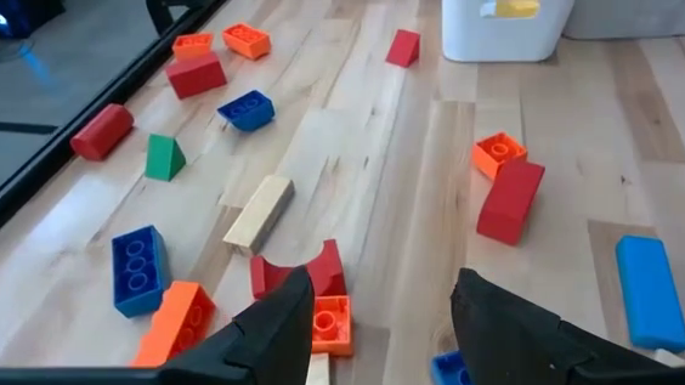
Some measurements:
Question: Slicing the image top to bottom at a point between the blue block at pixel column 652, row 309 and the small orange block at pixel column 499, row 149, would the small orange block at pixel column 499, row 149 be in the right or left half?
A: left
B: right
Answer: A: left

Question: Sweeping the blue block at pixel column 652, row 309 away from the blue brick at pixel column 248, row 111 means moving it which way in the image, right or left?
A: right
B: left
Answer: A: right

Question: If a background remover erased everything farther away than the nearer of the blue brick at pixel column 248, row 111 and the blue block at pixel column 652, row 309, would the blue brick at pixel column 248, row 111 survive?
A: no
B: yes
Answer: A: no

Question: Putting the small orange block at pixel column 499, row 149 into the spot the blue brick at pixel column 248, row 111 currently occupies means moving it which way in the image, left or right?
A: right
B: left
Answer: B: left

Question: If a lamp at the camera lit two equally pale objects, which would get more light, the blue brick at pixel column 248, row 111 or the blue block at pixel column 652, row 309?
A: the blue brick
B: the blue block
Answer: B: the blue block

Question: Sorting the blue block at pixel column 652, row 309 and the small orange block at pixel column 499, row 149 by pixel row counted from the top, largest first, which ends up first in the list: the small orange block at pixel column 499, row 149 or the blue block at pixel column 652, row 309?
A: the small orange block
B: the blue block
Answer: B: the blue block

